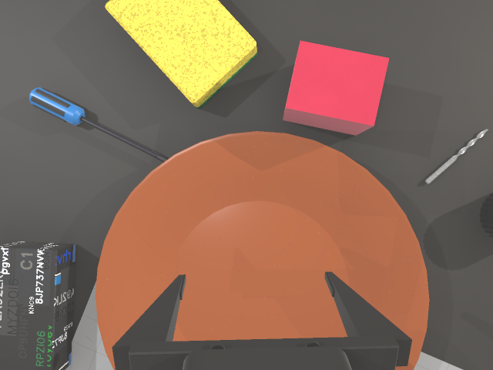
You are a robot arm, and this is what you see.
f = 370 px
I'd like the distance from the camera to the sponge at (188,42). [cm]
It's 27.4 centimeters away.
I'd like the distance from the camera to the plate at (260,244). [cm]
It's 29.3 centimeters away.
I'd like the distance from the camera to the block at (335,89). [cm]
It's 24.4 centimeters away.
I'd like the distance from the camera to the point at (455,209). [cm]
It's 28.9 centimeters away.
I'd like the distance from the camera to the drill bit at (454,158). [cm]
It's 28.6 centimeters away.
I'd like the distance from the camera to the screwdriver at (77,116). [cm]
It's 29.2 centimeters away.
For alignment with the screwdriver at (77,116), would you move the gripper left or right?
From what I can see, left.
